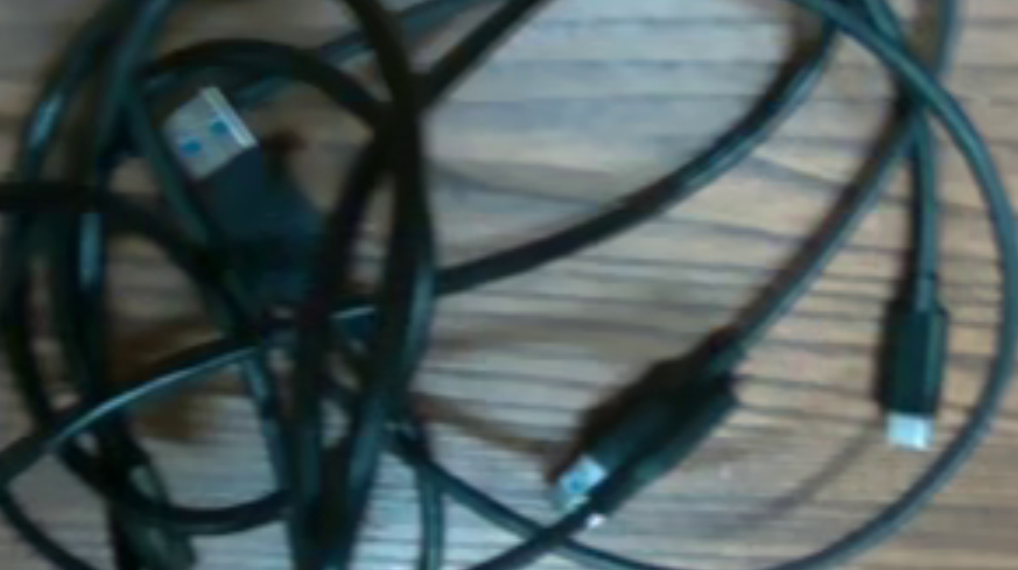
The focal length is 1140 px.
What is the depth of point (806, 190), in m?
0.219
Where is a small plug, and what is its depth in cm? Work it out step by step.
Position in the image: (911, 375)
Opposite edges: (913, 288), (913, 449)
Apparent span = 449 − 288 = 161 px
True span ≈ 3.4 cm
Depth = focal length × true span / apparent span = 1140 × 3.4 / 161 = 24.1 cm
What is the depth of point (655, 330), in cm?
22.7
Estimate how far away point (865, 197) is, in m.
0.218
